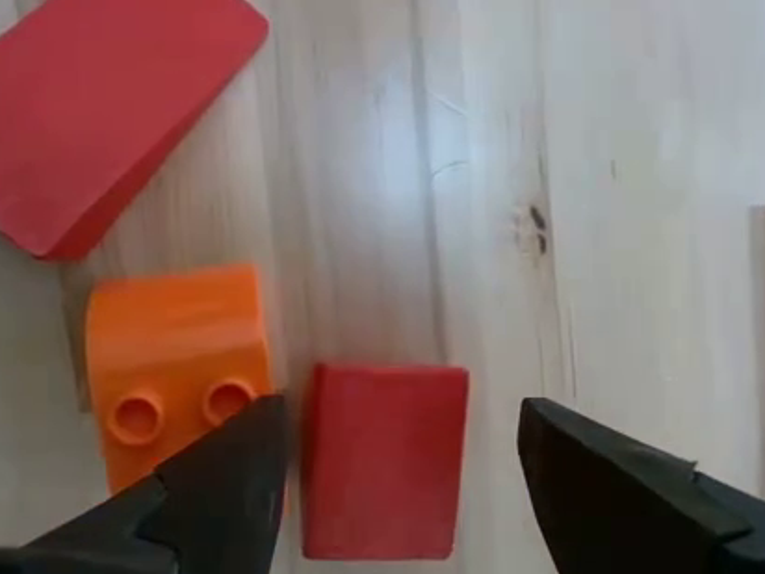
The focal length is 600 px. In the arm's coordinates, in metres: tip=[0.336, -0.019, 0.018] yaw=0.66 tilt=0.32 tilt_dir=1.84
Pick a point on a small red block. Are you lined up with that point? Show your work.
Small red block: pixel (387, 459)
Going straight down, the gripper lands at: (411, 422)
Error right in the picture ≈ -0.005 m
Error up in the picture ≈ -0.006 m
Picture right, in the arm's axes = (cos(yaw), sin(yaw)) = (cos(0.66), sin(0.66)) = (0.790, 0.613)
Picture up, in the arm's axes = (-sin(yaw), cos(yaw)) = (-0.613, 0.790)
Move = error right × picture right + error up × picture up = -0.005 × (0.790, 0.613) + (-0.006) × (-0.613, 0.790) = (0.000, -0.008) m
Goal = tip + move = (0.336, -0.019) + (0.000, -0.008) = (0.336, -0.027) m
Length of the move = √(0.000² + (-0.008)²) = 0.008 m
Lined up (within 0.02 m)? 0.008 < 0.02, so yes
